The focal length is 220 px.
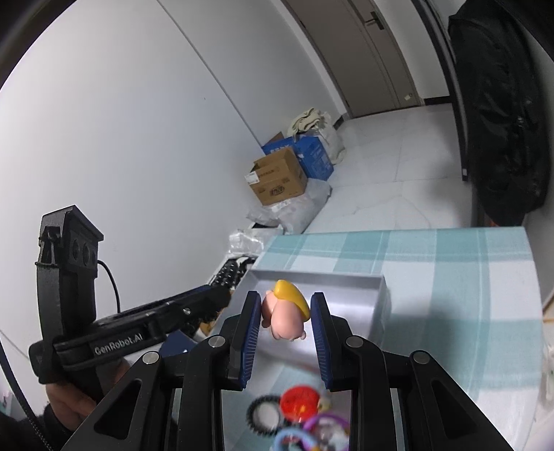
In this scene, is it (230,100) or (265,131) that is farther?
(265,131)

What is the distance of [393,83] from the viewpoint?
165.4 centimetres

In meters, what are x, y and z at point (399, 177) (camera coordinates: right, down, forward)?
(0.644, -0.265, 1.044)

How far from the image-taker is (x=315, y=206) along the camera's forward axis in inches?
45.18

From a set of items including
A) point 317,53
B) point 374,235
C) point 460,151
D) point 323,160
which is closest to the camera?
point 374,235

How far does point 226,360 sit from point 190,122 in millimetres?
1172

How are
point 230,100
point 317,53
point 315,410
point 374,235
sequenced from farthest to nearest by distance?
1. point 317,53
2. point 230,100
3. point 374,235
4. point 315,410

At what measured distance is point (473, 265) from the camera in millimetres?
179

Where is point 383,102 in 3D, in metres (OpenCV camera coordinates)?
(1.074, -1.283, 1.868)

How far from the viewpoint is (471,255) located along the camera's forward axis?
188mm

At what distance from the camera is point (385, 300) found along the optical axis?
0.185 m

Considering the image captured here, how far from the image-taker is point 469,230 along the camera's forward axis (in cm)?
21.2

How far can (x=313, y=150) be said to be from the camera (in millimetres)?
1283

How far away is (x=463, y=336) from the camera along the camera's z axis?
136mm

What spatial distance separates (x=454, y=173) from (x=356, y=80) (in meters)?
1.598

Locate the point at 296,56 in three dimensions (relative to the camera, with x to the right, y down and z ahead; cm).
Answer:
(16.1, -160.9, 167.0)

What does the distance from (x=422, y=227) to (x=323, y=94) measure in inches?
72.09

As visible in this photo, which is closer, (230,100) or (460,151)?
(460,151)

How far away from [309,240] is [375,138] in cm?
152.3

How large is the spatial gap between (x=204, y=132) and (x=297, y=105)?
931 mm

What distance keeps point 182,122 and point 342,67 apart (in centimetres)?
179.4

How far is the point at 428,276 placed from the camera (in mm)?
209

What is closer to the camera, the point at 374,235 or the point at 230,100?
the point at 374,235
